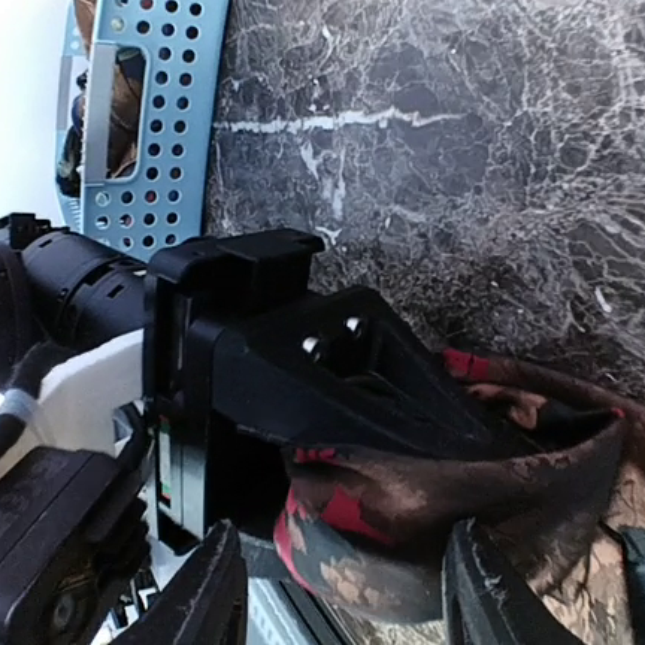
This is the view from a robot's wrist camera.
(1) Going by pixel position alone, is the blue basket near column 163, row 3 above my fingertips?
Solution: Yes.
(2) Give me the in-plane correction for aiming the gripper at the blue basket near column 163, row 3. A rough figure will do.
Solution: Translate 0.10 m to the left and 0.13 m up.
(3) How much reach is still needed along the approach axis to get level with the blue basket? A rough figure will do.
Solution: It's 0.23 m.
